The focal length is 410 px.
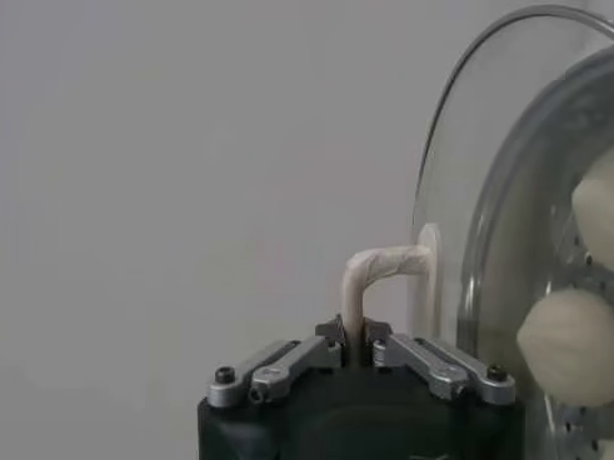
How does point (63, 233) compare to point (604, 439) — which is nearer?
point (604, 439)

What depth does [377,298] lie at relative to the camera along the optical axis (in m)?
0.524

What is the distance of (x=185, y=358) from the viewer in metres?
0.526

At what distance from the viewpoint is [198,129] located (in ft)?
1.692

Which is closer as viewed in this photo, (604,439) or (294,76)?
(604,439)

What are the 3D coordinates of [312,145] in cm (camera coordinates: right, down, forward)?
(0.7, -10.5, 51.5)

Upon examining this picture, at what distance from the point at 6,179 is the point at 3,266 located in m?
0.108

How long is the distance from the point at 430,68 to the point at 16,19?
1.675 ft

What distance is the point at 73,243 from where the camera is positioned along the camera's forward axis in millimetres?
521

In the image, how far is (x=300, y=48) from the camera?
20.12 inches

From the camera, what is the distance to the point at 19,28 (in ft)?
1.687

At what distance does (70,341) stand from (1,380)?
0.097 meters

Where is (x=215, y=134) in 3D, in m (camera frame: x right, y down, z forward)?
(-0.112, -0.118, 0.515)

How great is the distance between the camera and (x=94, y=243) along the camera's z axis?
1.710 ft

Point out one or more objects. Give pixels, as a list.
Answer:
- glass (475,189)

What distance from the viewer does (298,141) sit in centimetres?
51.5

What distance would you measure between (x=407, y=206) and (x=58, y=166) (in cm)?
43.5
